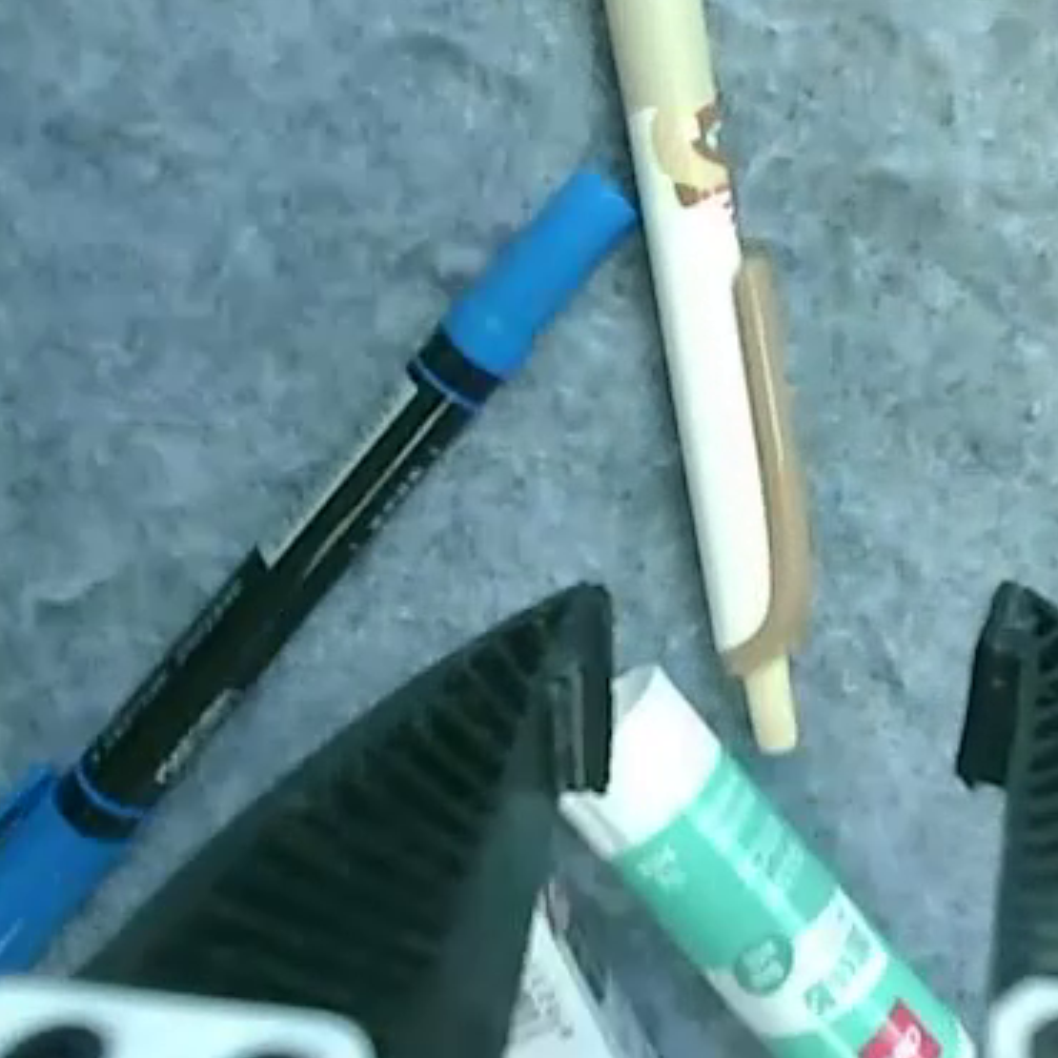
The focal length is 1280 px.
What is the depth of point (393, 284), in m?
0.159
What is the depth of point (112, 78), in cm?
15.6
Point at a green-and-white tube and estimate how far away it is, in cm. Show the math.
Location: (756, 899)
Opposite edges: (690, 963), (816, 855)
Span in pixels = sqrt((816 - 690)**2 + (963 - 855)**2) = 166 px
Actual span ~ 1.9 cm
Depth = focal length * actual span / span in pixels = 1280 * 1.9 / 166 = 14.7 cm
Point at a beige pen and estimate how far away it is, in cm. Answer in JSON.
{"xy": [684, 181], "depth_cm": 14.7}
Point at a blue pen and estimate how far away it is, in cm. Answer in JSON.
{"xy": [284, 567], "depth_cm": 15.6}
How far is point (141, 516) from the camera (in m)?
0.162
